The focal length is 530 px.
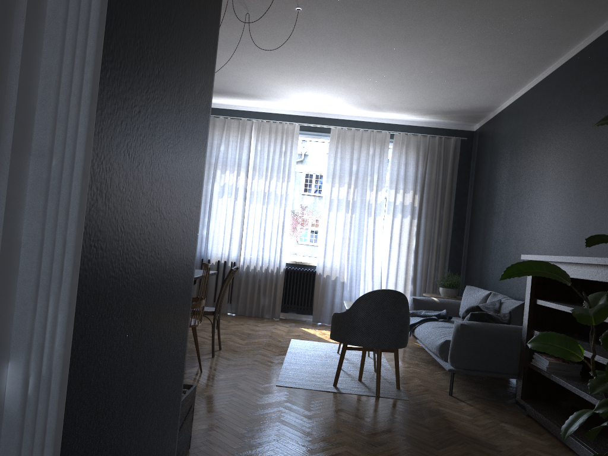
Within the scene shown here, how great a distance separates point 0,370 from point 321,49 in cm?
482

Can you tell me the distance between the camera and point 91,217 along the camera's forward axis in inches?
43.2

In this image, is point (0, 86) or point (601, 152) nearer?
point (0, 86)

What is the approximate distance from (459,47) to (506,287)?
2547 millimetres

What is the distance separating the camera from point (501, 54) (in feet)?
15.9

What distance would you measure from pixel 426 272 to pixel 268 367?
11.5 ft

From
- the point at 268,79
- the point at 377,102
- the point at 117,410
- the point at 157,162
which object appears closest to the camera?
the point at 117,410

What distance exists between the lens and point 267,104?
24.3ft

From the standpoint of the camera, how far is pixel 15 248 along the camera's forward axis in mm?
843

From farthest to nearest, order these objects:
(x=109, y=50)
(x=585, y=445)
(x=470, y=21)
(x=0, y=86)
(x=470, y=21) → (x=585, y=445) → (x=109, y=50) → (x=0, y=86)

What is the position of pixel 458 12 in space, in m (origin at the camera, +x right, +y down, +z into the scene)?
(1.20, -1.75, 4.10)

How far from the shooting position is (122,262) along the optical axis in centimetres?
129

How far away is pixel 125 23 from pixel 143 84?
0.57ft

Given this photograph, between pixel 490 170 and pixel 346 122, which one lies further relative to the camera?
pixel 346 122

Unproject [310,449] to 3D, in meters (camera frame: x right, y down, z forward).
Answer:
(0.03, 1.13, 2.80)

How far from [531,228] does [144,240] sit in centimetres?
456

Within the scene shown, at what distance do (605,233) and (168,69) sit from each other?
345 cm

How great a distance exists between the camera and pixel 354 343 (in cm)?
398

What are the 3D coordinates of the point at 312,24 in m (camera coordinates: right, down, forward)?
(0.08, -1.85, 4.59)

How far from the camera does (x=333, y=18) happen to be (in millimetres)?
4434

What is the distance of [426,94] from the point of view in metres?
6.26

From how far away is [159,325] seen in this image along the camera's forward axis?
1651 mm

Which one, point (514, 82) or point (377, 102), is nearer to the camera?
point (514, 82)
